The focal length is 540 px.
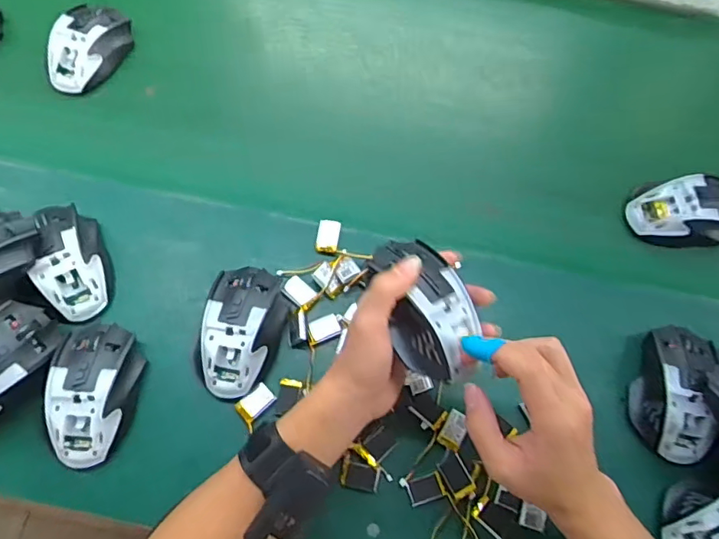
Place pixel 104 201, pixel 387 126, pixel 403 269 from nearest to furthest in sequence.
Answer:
pixel 403 269
pixel 104 201
pixel 387 126

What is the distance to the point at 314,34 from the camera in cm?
65.6

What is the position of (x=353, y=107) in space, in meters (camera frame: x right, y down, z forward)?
(-0.007, -0.189, 0.628)

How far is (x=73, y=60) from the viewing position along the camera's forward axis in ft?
1.937

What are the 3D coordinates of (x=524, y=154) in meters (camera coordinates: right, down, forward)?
(0.185, -0.130, 0.609)

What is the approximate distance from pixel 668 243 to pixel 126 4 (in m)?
0.695

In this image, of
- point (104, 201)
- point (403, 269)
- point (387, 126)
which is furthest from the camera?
point (387, 126)

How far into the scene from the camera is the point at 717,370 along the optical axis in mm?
469

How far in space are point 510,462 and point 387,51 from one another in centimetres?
49.7

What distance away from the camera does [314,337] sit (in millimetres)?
502

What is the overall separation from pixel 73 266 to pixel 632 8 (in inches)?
29.76

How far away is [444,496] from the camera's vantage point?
1.499 feet

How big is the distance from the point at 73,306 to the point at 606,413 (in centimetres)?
50.0

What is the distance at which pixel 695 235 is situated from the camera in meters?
0.562

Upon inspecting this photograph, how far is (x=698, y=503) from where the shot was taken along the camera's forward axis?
45.0cm

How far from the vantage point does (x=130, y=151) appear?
0.653 meters

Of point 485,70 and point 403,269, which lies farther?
point 485,70

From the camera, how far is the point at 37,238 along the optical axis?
0.486m

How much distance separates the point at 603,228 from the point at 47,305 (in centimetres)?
55.4

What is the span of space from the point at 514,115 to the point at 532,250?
0.564 ft

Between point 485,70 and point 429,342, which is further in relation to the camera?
point 485,70

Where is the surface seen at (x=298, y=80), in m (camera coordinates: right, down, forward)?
(-0.074, -0.227, 0.647)

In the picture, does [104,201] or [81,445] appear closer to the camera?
[81,445]
